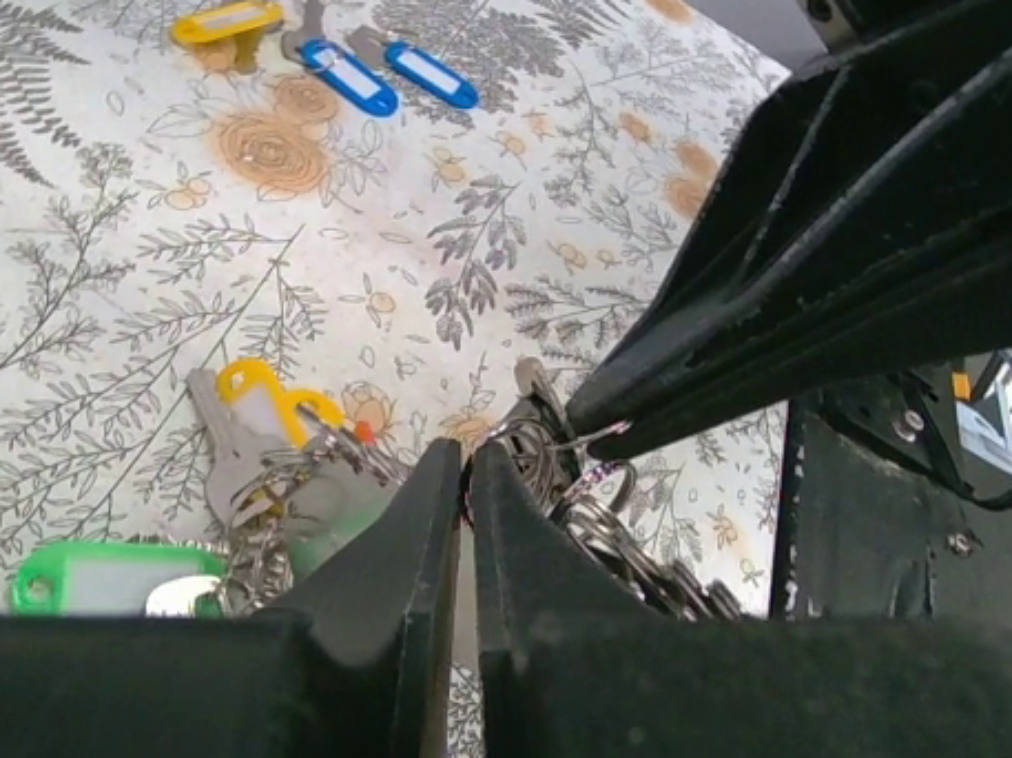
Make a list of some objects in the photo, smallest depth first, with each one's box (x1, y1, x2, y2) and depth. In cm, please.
1. green key tag: [11, 541, 228, 616], 19.8 cm
2. silver key: [186, 368, 283, 530], 23.4 cm
3. yellow key tag: [217, 359, 345, 448], 25.0 cm
4. blue key tag: [297, 40, 399, 117], 36.9 cm
5. blue key tag: [385, 42, 478, 109], 39.5 cm

